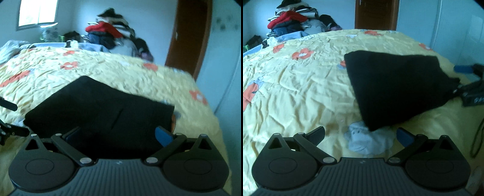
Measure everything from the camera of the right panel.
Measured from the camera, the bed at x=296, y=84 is 22.6 centimetres away.
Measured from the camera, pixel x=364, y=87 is 19.4 centimetres away.
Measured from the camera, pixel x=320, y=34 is 56.7 centimetres away.
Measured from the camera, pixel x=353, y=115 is 17.7 centimetres away.
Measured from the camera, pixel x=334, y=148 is 13.5 centimetres away.
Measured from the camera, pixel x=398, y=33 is 62.4 centimetres away.
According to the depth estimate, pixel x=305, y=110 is 17.6 centimetres from the camera.
